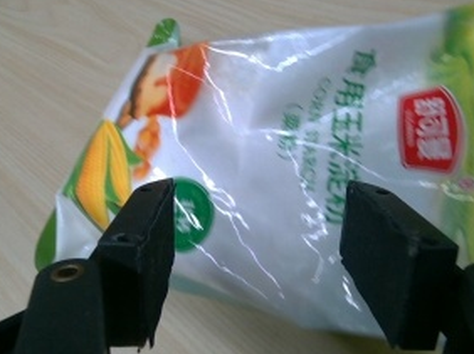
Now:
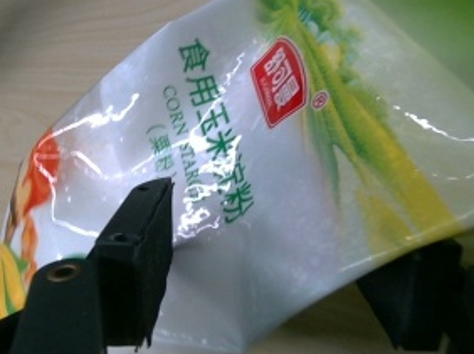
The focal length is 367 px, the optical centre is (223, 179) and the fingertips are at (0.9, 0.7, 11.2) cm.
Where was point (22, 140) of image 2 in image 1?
[71, 23]
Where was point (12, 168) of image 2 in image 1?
[56, 50]
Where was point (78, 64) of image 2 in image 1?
out of view
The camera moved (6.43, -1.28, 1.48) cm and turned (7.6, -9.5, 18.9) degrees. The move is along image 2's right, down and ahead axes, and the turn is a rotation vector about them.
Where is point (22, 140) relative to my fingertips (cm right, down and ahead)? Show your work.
In image 1: (71, 23)
Lens distortion: small
Corrected for the turn = (71, 23) rotated by (-7.6, 9.5, -18.9) degrees = (111, 126)
Parallax in x = 111 - 22 = 89 px
Pixels from centre = 111 - 223 = -112 px
Depth = (focal length * move right - pixels from centre * move ahead) / parallax = (367 * 6.43 - (-112) * 1.48) / 89 = (2359.81 - (-165.76)) / 89 = 2525.57 / 89 = 28.4 cm
Right of the camera = (x - centre x) * depth / focal length = (22 - 223) * 28.4 / 367 = -15.6 cm
Down from the camera = (y - centre y) * depth / focal length = (140 - 179) * 28.4 / 367 = -3.0 cm
Offset = (right, down, depth) - fingertips = (-15.6, -3.0, 28.4) - (0.9, 0.7, 11.2) = (-16.5, -3.7, 17.2) cm
If I closed now, would that point be between the fingertips? no
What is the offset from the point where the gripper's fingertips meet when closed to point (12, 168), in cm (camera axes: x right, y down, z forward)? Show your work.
In image 1: (56, 50)
Lens distortion: small
Corrected for the turn = (56, 50) rotated by (-7.6, 9.5, -18.9) degrees = (106, 154)
Parallax in x = 106 - 12 = 94 px
Pixels from centre = 106 - 223 = -117 px
Depth = (focal length * move right - pixels from centre * move ahead) / parallax = (367 * 6.43 - (-117) * 1.48) / 94 = (2359.81 - (-173.16)) / 94 = 2532.97 / 94 = 26.9 cm
Right of the camera = (x - centre x) * depth / focal length = (12 - 223) * 26.9 / 367 = -15.5 cm
Down from the camera = (y - centre y) * depth / focal length = (168 - 179) * 26.9 / 367 = -0.8 cm
Offset = (right, down, depth) - fingertips = (-15.5, -0.8, 26.9) - (0.9, 0.7, 11.2) = (-16.4, -1.5, 15.7) cm
If I closed now, would that point be between the fingertips? no
